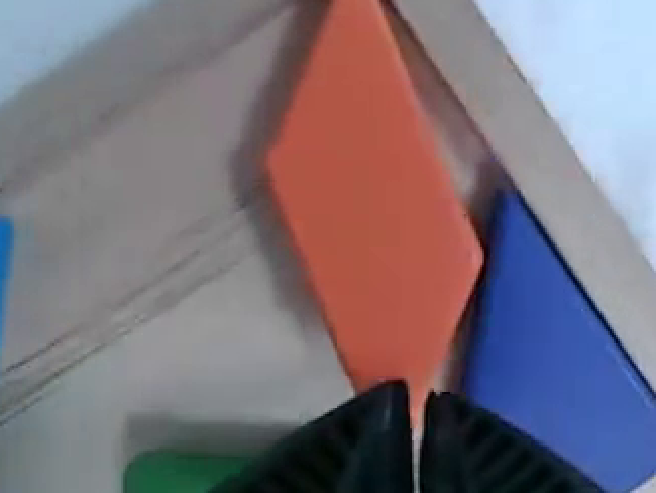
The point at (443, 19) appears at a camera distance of 131 millimeters.
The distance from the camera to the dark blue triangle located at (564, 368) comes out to 136 millimeters.
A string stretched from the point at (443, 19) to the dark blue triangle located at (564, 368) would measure 55 millimeters.
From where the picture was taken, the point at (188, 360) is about 144 millimeters away.
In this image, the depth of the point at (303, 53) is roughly 139 millimeters.
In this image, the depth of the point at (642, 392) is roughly 134 millimeters.
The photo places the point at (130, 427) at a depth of 145 millimeters.
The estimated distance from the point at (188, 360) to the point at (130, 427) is 14 millimeters.
